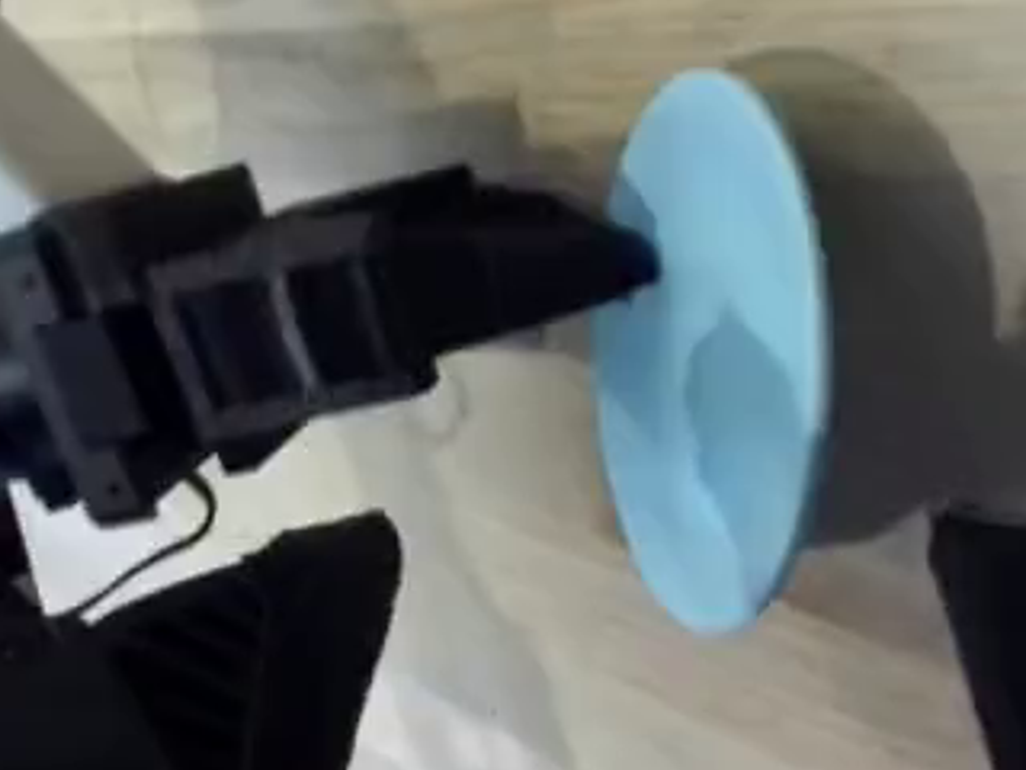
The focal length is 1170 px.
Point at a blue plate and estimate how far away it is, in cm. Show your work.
Pixel: (710, 348)
Edges: (711, 72), (711, 633)
Size in pixels = 633 - 72 = 561 px
Actual size ~ 11.1 cm
Distance from the camera = focal length * actual size / size in pixels = 1170 * 11.1 / 561 = 23.1 cm
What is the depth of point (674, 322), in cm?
26.1
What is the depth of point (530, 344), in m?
0.328
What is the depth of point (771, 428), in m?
0.215
